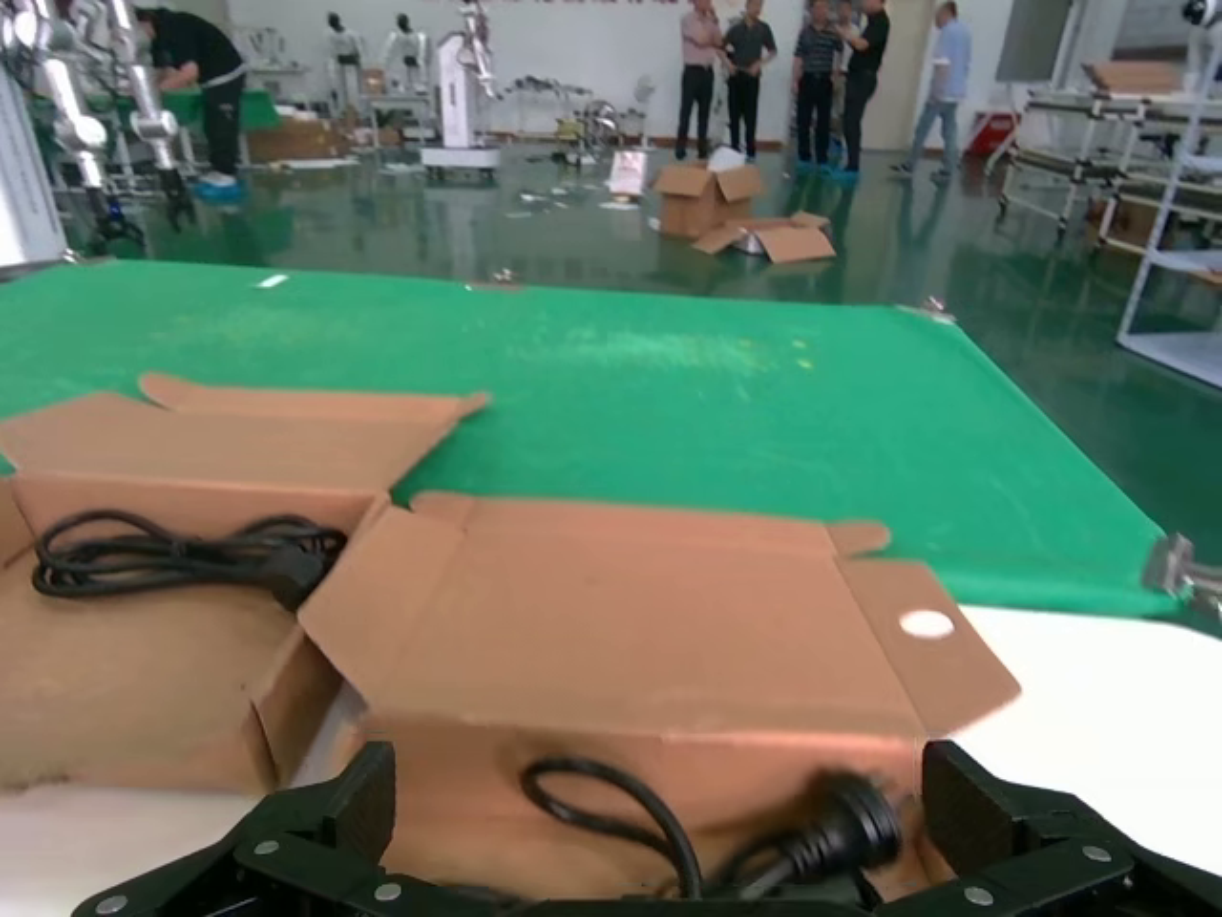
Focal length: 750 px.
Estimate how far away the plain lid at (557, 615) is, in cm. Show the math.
Real size ≈ 32.1 cm
Endpoints: (311, 598), (984, 645)
Size in pixels = √((984 - 311)² + (645 - 598)²) = 675 px
Depth = focal length × real size / size in pixels = 750 × 32.1 / 675 = 35.7 cm
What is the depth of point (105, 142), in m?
2.068
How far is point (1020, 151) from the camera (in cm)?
409.6
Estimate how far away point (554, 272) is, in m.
3.219
